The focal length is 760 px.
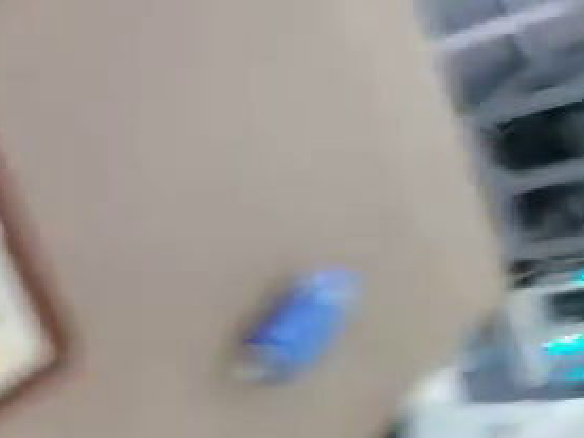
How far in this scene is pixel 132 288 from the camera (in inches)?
25.17

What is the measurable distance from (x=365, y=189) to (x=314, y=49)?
17.6 centimetres

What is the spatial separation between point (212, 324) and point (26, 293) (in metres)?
0.353

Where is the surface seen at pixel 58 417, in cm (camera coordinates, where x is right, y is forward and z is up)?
(-18.5, 56.6, -15.1)

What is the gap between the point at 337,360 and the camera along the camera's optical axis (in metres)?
0.823

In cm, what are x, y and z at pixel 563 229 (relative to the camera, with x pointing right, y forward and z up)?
(110.7, 298.8, -2.8)

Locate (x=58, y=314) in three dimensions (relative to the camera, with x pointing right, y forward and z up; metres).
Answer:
(-0.115, 0.360, -0.044)

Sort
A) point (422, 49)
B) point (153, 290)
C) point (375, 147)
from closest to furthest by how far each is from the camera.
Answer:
point (153, 290)
point (375, 147)
point (422, 49)

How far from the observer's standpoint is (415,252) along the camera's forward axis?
3.168ft

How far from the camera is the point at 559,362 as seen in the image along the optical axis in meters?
3.253

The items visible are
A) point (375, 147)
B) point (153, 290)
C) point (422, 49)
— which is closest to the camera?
point (153, 290)

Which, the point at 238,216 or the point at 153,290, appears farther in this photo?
the point at 238,216

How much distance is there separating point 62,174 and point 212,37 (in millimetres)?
233

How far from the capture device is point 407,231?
0.961 metres

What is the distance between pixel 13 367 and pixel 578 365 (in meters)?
3.247

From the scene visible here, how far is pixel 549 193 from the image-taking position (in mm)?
3112

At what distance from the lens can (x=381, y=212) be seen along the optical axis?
924 millimetres

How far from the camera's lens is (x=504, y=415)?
101.9 cm

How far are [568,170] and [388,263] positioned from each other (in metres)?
2.041

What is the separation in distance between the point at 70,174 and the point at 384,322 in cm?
44.0

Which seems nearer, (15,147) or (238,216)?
(15,147)

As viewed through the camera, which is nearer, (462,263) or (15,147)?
(15,147)

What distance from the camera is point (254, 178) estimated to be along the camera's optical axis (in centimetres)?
76.8
